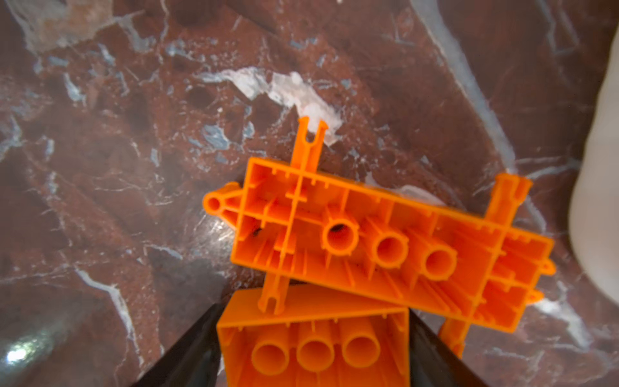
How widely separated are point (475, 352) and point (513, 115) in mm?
97

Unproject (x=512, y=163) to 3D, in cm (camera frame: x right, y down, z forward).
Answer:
(8.0, -1.1, 8.5)

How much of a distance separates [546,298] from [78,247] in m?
0.20

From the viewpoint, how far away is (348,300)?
0.258 ft

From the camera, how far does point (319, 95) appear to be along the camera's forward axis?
0.08 metres

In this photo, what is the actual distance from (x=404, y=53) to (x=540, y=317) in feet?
0.40

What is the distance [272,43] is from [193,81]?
33mm

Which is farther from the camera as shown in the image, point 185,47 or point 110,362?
point 110,362

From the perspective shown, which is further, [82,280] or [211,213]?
[82,280]

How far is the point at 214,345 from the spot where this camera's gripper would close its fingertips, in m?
0.04

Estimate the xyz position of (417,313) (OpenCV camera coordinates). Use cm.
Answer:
(4.8, 5.0, 9.6)

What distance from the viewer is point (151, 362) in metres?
0.10

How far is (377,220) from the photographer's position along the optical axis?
0.08 meters

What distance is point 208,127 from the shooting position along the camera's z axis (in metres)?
0.08

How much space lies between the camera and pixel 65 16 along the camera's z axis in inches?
3.10

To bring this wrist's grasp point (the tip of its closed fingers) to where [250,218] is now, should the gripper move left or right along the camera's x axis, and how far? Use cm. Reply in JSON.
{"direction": "left", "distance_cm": 1.8}

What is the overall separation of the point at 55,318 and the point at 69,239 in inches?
1.49

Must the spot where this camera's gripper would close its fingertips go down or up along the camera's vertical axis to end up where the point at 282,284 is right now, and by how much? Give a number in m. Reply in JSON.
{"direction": "up", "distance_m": 0.022}

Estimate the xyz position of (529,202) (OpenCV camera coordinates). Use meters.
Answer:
(0.090, 0.004, 0.088)

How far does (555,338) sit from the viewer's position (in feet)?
0.32

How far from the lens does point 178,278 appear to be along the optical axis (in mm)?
95

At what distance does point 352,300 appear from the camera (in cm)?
7.8

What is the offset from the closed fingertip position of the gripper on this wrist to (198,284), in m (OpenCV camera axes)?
(-0.048, -0.013, 0.001)

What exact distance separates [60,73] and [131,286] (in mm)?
84
